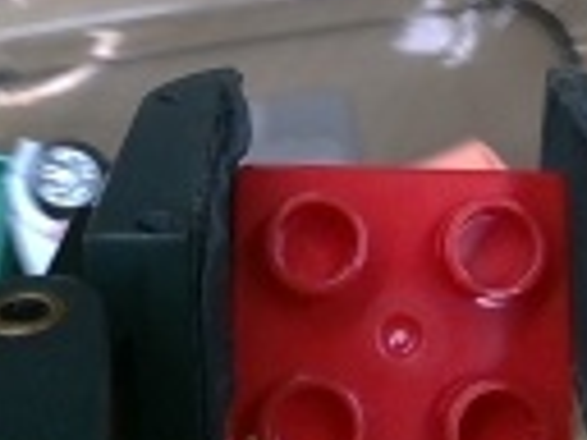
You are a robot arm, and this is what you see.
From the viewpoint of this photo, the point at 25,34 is 0.265 meters away.
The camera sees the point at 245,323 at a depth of 0.091 meters.
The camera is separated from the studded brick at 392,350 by 0.091 meters.
